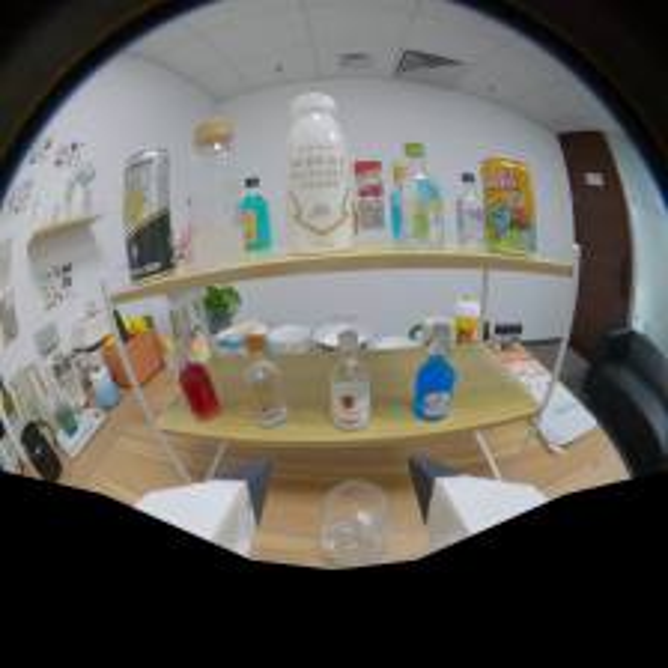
Looking through the camera, point [213, 460] is about 0.40 metres away.
In this image, point [365, 144] is behind point [156, 204] by roughly 1.41 metres.
Between point [251, 371] and point [317, 460], the one closer to the camera is point [251, 371].
Looking through the camera, point [365, 436] is about 0.24 metres away.
The camera's distance to point [180, 183] comes out to 1.25 metres.
A string stretched from point [365, 144] to point [213, 460] would measure 2.13 metres.
